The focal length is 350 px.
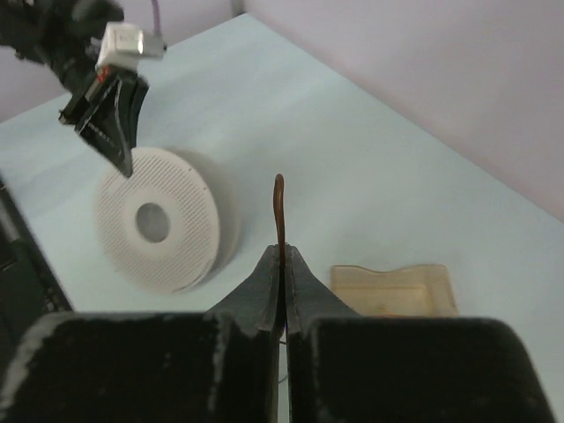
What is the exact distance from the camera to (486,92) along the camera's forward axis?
57.7 cm

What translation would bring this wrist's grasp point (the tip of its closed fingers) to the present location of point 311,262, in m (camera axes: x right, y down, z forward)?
(0.042, 0.060, 0.403)

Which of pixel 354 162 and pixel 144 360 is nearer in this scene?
pixel 144 360

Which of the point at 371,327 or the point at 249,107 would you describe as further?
the point at 249,107

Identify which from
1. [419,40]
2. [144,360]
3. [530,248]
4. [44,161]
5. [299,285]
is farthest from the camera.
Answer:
[44,161]

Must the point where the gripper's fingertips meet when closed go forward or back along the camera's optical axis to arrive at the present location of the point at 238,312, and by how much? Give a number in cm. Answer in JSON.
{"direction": "back", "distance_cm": 7.1}

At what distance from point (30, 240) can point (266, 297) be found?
0.648 metres

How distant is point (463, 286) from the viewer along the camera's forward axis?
529 millimetres

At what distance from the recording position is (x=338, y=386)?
0.100 ft

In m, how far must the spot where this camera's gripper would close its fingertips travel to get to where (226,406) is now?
0.113

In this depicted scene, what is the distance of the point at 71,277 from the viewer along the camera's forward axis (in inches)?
21.30

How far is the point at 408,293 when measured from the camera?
0.524 metres

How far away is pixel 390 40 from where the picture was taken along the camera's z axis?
662 millimetres

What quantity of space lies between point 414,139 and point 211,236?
46.5cm

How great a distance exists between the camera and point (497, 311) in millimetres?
509

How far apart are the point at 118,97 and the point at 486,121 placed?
0.590 meters

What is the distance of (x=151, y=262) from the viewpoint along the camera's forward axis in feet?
1.623

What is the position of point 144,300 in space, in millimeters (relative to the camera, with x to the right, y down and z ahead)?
(-214, 132, 520)

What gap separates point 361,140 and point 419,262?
0.894 feet

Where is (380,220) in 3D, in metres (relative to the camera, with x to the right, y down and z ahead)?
(0.162, 0.012, 0.593)

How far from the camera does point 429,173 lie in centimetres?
64.8

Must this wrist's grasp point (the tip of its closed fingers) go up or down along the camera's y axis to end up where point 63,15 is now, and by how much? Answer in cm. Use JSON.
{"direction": "up", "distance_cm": 25.2}

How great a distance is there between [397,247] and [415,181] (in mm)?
148

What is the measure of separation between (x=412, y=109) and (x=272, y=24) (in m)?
0.454

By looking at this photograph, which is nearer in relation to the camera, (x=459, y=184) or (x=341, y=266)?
(x=341, y=266)

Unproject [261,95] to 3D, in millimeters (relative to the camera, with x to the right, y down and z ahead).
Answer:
(-55, -263, 765)

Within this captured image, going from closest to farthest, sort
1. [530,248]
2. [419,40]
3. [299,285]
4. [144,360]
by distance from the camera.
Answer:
[144,360] < [299,285] < [530,248] < [419,40]
